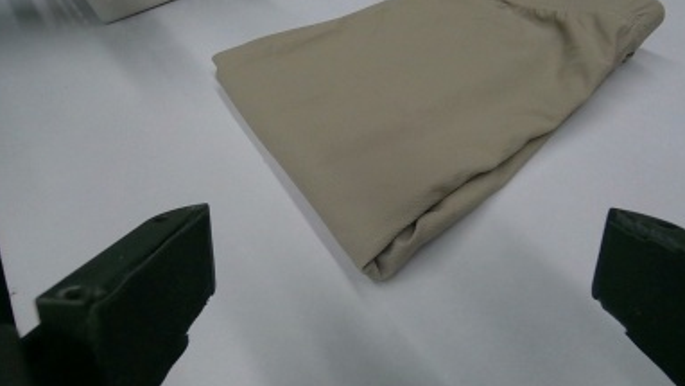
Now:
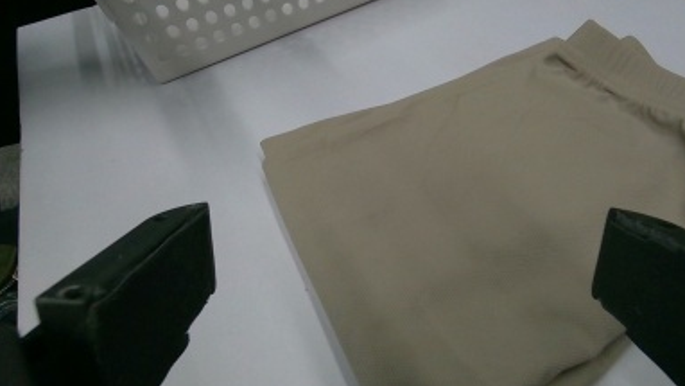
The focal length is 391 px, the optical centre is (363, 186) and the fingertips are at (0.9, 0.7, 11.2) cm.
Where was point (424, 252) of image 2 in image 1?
[359, 116]
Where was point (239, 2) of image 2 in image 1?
out of view
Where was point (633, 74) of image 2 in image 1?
out of view
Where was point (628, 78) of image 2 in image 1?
out of view
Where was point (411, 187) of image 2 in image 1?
[347, 76]
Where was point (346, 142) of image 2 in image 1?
[290, 50]
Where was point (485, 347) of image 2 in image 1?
[413, 169]
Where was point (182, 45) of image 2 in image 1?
out of view
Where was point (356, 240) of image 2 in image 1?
[304, 114]
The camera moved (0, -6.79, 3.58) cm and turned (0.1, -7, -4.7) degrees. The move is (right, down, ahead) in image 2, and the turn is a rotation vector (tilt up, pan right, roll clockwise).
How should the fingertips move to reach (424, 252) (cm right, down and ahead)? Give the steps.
Same point in image 1: (359, 116)
Lens distortion: small
Without the rotation = (359, 116) rotated by (-0.1, 7, 4.7) degrees = (413, 118)
Shift in y = 118 - 252 = -134 px
Pixels from centre = 118 - 186 = -68 px
Depth = (focal length · move down - pixels from centre · move ahead) / shift = (391 · (-6.79) - (-68) · 3.58) / (-134) = (-2654.89 - (-243.44)) / (-134) = -2411.45 / (-134) = 18.0 cm
Right of the camera = (x - centre x) · depth / focal length = (424 - 363) · 18.0 / 391 = 2.8 cm
Down from the camera = (y - centre y) · depth / focal length = (252 - 186) · 18.0 / 391 = 3.0 cm
From the fingertips = (right, down, depth) - fingertips = (2.8, 3.0, 18.0) - (0.9, 0.7, 11.2) = (1.9, 2.3, 6.8) cm
Between the fingers? no
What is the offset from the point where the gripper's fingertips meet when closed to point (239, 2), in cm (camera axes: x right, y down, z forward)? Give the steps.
Same point in image 1: out of view, so can't triangulate
Depth ≈ 29.8 cm
Right of the camera = (x - centre x) · depth / focal length = (239 - 363) · 29.8 / 391 = -9.5 cm
Down from the camera = (y - centre y) · depth / focal length = (2 - 186) · 29.8 / 391 = -14.0 cm
From the fingertips = (right, down, depth) - fingertips = (-9.5, -14.0, 29.8) - (0.9, 0.7, 11.2) = (-10.4, -14.7, 18.6) cm
Between the fingers? no
